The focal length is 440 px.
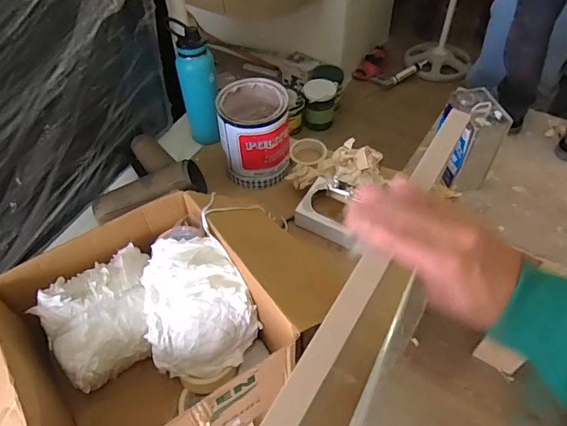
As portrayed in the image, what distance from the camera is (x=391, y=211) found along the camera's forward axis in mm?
358

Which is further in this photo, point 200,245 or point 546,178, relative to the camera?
point 546,178

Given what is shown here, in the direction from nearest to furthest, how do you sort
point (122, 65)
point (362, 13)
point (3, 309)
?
point (3, 309), point (122, 65), point (362, 13)

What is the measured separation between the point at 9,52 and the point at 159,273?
0.45 meters

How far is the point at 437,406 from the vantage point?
1408 millimetres

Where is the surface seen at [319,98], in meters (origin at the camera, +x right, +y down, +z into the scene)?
(0.177, -0.568, 2.165)

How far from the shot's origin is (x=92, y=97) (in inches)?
35.85

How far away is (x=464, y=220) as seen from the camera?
46.55 inches

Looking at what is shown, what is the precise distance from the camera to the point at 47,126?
2.769 ft

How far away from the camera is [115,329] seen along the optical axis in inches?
26.85

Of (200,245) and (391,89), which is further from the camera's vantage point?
(391,89)

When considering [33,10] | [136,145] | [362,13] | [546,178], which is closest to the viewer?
[33,10]

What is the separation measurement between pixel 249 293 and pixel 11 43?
0.57 m

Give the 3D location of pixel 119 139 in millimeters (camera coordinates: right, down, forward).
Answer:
(-395, -177, 1050)

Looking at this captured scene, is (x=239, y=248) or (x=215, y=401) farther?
(x=239, y=248)

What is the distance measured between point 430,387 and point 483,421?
7.21 inches

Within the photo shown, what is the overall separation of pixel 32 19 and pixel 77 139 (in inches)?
10.17

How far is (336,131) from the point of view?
7.648 ft

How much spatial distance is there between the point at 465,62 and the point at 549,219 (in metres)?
1.65

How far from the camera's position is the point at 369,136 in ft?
8.08

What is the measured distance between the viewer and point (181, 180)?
2.981 ft

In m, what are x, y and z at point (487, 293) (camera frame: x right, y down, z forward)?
(0.157, 0.062, 0.335)

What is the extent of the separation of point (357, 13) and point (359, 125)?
0.59 metres
